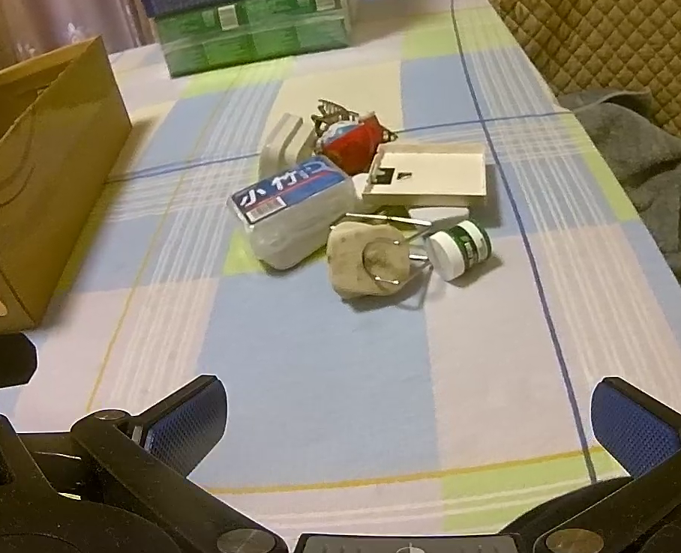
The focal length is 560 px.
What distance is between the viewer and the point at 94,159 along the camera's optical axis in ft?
1.79

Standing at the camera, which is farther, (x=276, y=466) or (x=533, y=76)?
(x=533, y=76)

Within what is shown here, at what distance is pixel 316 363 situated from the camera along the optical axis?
337 mm

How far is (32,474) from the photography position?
0.07 meters

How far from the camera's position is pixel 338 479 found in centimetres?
27.7

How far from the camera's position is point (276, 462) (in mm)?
291

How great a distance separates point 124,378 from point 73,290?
0.424ft

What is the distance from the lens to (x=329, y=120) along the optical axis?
1.712 ft

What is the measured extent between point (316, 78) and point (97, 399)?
18.25 inches

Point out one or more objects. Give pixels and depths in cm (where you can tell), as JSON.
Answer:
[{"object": "small jar", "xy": [459, 249], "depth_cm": 34.8}, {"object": "clear plastic case", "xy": [295, 211]}, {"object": "flat white box", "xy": [426, 174], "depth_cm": 42.7}, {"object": "beige plug", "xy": [370, 264], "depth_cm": 34.9}]

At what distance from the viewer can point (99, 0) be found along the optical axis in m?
1.59

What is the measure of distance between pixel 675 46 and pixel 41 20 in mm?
1910

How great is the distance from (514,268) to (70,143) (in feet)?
1.40

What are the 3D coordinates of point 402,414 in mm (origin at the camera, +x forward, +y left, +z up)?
(299, -33, -76)

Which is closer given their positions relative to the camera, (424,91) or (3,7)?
(424,91)

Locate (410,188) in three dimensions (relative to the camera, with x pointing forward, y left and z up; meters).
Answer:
(0.412, -0.052, 0.065)

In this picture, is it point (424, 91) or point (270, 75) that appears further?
point (270, 75)

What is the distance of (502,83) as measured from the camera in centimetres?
56.2
